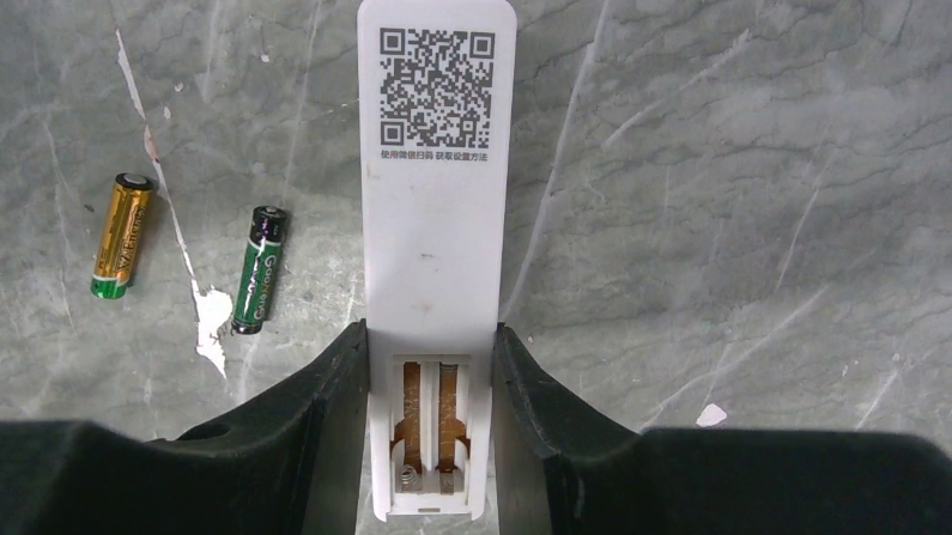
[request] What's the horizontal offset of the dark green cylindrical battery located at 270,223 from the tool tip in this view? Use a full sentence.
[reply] Measured sideways from the fingers, the position of the dark green cylindrical battery located at 270,223 is 5.0cm left.
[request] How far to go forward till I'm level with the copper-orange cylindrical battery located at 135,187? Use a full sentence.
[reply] Along the tool axis, the copper-orange cylindrical battery located at 135,187 sits beyond the tool tip by 3.9cm.
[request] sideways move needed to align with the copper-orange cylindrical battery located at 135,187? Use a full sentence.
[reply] The horizontal offset in the image from the tool tip to the copper-orange cylindrical battery located at 135,187 is 9.2cm left.
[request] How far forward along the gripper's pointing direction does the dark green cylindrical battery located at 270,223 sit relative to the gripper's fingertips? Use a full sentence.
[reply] The dark green cylindrical battery located at 270,223 lies ahead of the gripper tips, along the gripper axis, by 3.1cm.
